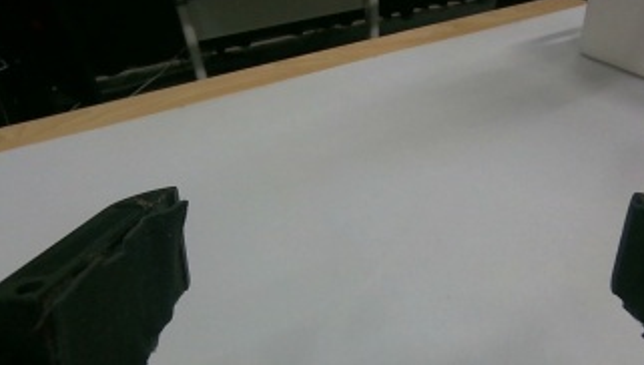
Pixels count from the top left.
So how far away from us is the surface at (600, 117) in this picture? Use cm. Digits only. 32.6
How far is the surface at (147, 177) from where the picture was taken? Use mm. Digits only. 308
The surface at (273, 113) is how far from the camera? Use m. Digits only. 0.370
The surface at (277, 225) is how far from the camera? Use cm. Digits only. 25.9
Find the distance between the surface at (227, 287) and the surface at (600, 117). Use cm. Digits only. 30.5
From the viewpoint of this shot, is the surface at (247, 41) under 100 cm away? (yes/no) No.
